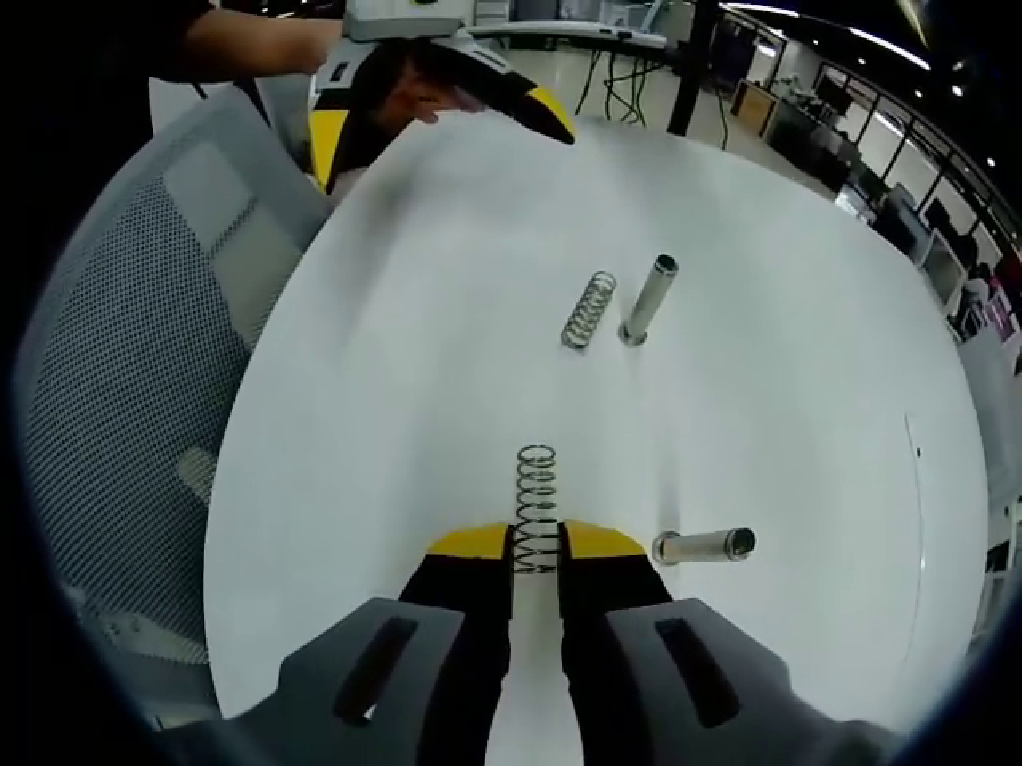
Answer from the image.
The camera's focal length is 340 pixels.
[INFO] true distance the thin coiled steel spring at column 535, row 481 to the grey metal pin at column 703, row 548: 7.8 centimetres
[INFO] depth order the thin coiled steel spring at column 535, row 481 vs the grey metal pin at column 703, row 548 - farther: the thin coiled steel spring
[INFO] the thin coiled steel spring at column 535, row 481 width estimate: 1.8 centimetres
